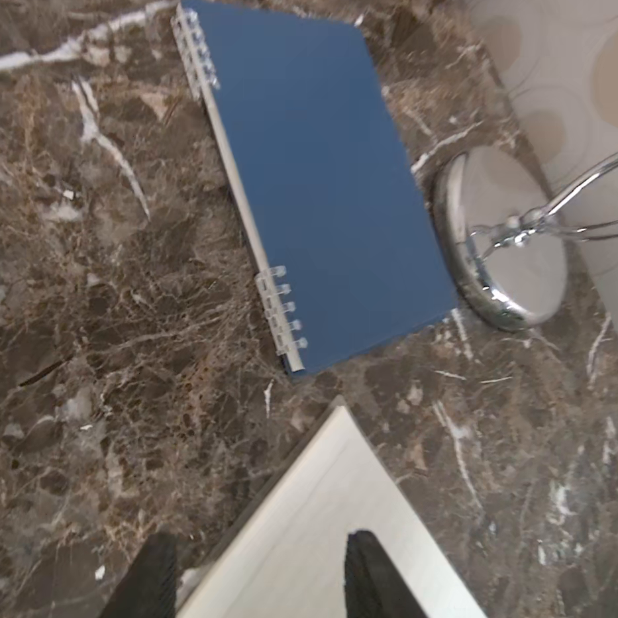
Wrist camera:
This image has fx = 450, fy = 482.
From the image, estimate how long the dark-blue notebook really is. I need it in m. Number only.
0.210

